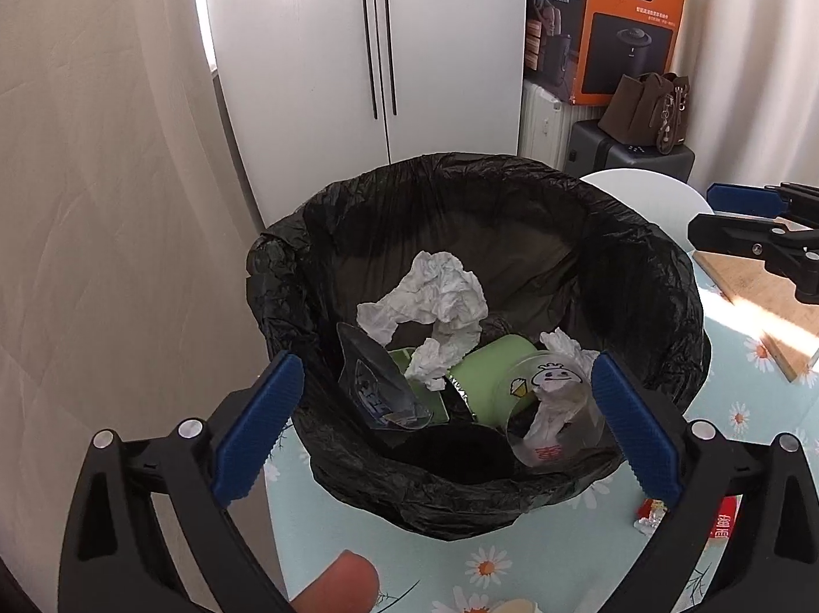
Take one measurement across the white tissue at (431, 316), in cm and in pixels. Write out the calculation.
Physical span ≈ 8.1 cm
Edges: (400, 282), (466, 354)
Span in the image = √((466 − 400)² + (354 − 282)²) = 98 px
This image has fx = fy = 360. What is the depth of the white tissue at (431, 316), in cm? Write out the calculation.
Depth = focal length × physical span / span in the image = 360 × 8.1 / 98 = 29.8 cm
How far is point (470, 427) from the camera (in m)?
0.203
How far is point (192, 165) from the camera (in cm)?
61.7
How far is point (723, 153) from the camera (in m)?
0.869
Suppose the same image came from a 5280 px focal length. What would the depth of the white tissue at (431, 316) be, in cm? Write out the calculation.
Depth = focal length × physical span / span in the image = 5280 × 8.1 / 98 = 436.4 cm
